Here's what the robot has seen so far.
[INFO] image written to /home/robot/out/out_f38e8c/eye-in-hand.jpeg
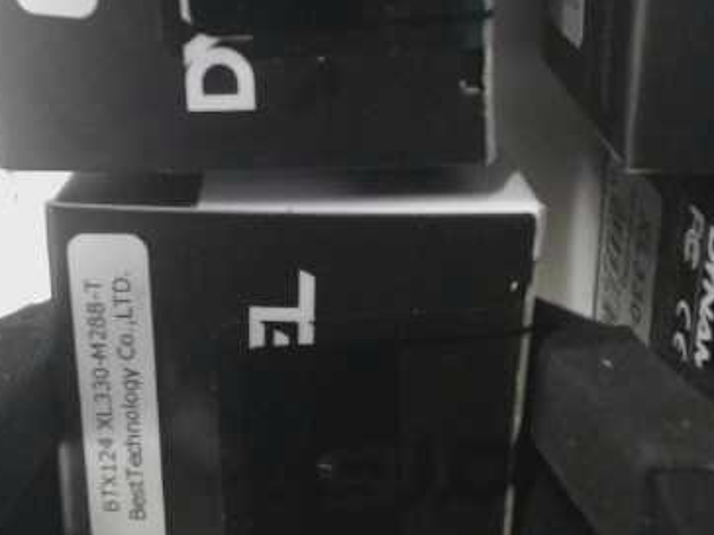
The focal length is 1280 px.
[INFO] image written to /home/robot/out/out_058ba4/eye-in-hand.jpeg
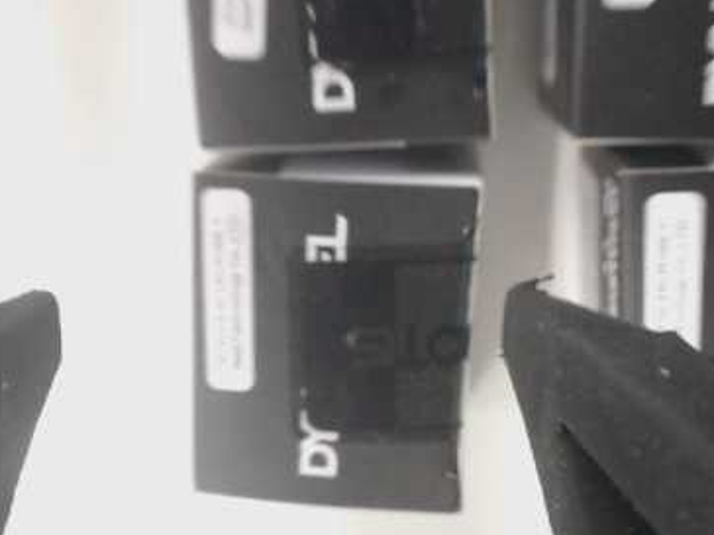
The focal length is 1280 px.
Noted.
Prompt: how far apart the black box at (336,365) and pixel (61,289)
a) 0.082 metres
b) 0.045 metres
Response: a)

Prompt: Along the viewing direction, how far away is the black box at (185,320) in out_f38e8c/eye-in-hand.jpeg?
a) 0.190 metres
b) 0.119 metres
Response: b)

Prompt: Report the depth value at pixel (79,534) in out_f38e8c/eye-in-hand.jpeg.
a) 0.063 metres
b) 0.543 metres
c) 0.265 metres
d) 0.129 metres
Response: d)

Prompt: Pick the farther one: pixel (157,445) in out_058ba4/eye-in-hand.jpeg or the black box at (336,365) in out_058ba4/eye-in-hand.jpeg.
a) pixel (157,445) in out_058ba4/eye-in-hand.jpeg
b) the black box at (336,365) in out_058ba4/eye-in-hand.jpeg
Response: a)

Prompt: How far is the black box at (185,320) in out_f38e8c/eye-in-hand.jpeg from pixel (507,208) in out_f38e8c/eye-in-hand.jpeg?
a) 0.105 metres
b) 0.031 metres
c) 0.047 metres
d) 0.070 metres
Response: b)

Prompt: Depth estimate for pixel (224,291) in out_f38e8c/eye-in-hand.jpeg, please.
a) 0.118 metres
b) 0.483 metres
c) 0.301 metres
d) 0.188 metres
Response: a)

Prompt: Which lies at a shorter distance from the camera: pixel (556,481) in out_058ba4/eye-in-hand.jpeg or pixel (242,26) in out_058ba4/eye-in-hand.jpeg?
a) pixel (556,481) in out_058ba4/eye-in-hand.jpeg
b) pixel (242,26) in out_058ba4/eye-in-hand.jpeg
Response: a)

